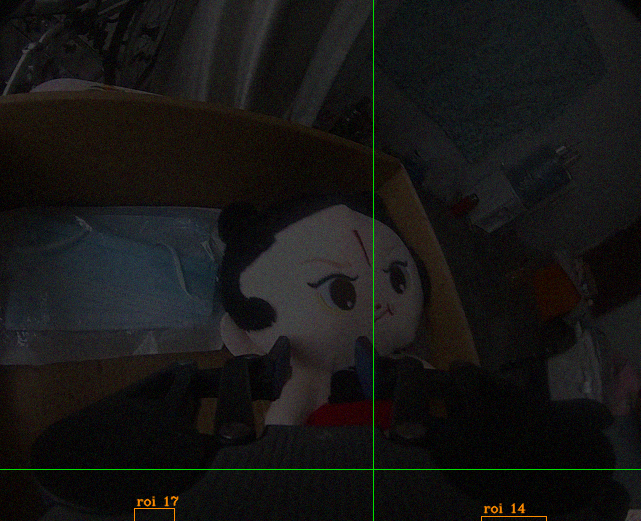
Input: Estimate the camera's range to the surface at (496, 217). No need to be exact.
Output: 155 cm, roughly.
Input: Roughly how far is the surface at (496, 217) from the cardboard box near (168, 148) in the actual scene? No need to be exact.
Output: Approximately 181 cm.
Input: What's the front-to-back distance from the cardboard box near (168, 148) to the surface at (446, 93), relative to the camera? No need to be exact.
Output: That's about 97 cm.
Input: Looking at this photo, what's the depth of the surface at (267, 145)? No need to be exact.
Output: 20 cm, roughly.
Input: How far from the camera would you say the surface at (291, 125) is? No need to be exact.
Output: Roughly 19 cm from the viewpoint.
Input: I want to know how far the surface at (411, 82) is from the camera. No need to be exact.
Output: 114 cm from the camera.
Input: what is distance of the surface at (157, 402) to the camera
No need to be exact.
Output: The camera is 6 cm from the surface at (157, 402).
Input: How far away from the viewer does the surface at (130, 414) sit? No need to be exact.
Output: Looks like 5 cm.
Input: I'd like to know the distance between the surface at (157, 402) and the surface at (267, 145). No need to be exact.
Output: 18 cm or so.
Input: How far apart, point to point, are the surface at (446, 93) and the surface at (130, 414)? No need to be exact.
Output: About 152 cm apart.
